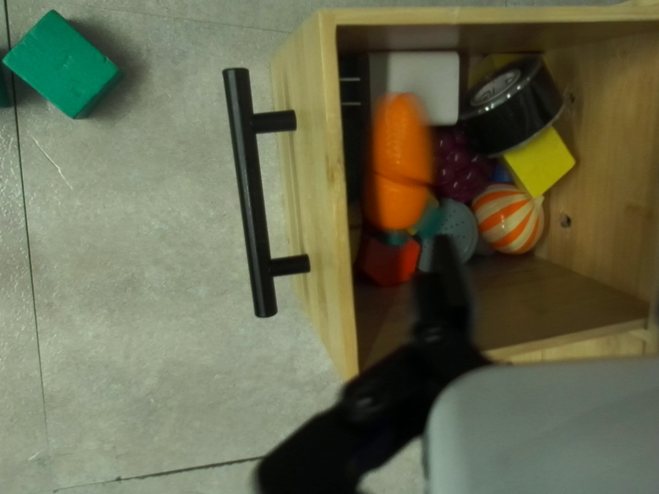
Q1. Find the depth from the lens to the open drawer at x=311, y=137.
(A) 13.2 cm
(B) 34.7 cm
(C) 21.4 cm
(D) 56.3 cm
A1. C

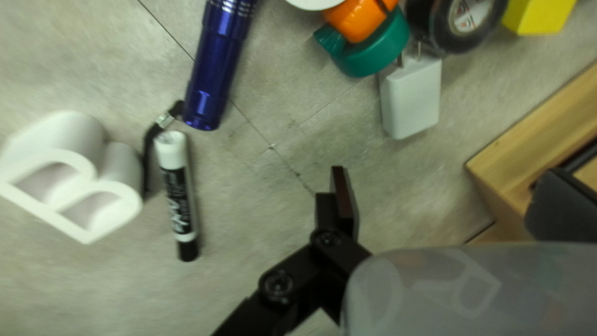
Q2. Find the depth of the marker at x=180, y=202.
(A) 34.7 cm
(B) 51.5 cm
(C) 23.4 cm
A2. C

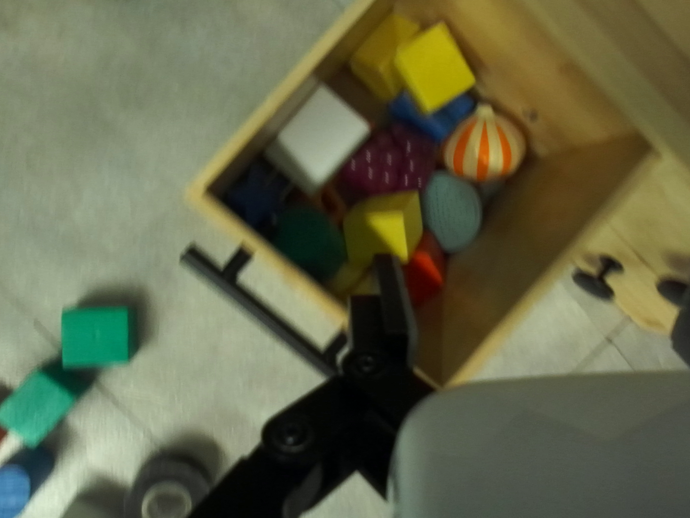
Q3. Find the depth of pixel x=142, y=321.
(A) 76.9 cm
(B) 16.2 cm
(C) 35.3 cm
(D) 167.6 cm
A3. C

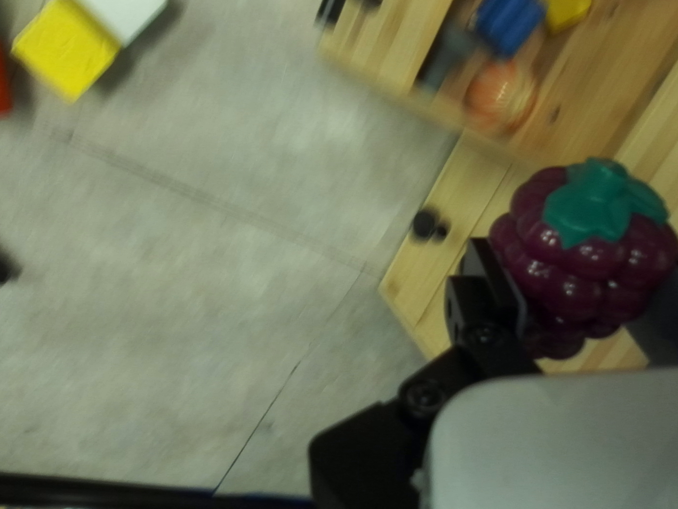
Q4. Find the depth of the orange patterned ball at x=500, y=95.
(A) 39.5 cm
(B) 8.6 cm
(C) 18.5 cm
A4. A

